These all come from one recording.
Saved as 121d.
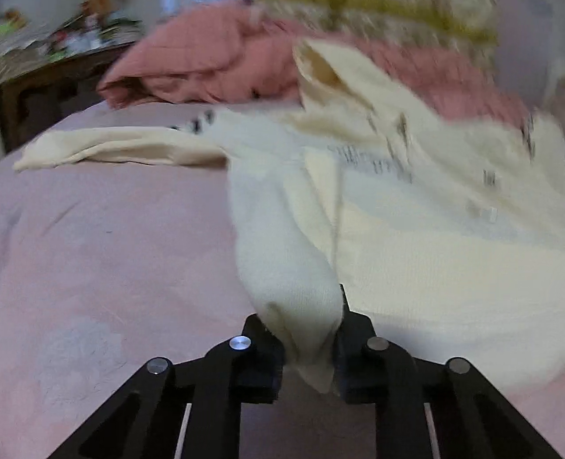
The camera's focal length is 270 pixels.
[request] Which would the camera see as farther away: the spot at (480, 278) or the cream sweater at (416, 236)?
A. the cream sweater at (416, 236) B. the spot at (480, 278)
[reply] A
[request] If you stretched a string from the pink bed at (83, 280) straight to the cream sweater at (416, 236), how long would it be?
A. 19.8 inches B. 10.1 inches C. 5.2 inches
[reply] B
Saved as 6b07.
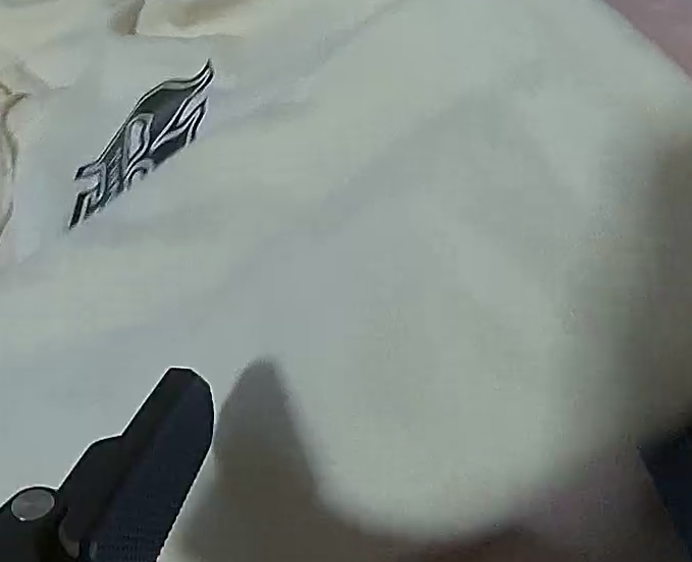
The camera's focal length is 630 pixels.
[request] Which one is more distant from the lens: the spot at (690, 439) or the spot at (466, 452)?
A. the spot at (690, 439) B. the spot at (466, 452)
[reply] B
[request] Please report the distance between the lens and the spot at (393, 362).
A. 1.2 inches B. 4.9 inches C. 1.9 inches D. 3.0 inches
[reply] B
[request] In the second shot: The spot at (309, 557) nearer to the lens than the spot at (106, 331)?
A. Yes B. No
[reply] A
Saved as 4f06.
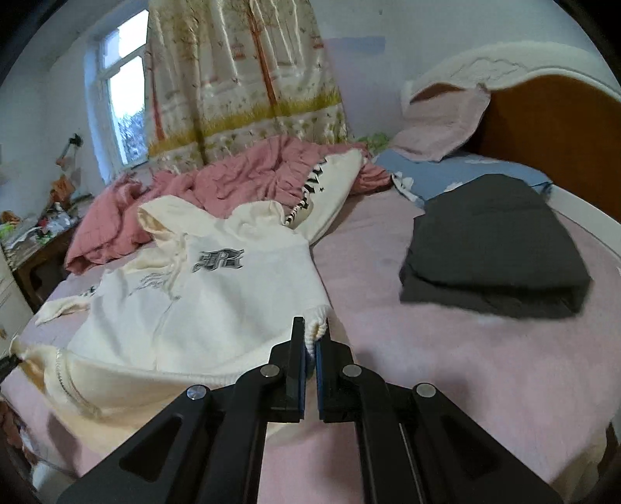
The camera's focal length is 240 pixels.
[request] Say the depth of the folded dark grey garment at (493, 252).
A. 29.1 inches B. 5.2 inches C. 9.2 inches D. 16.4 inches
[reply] C
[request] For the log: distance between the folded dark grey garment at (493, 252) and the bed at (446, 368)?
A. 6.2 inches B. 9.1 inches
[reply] A
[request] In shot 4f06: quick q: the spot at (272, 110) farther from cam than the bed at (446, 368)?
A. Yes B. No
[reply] A
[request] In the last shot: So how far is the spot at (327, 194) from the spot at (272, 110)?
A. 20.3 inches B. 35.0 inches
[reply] B
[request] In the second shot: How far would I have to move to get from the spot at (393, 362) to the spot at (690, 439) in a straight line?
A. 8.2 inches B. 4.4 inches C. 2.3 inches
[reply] C
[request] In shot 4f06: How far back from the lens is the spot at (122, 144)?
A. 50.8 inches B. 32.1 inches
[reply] A
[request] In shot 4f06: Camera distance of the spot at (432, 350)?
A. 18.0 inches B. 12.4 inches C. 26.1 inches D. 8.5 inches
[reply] D
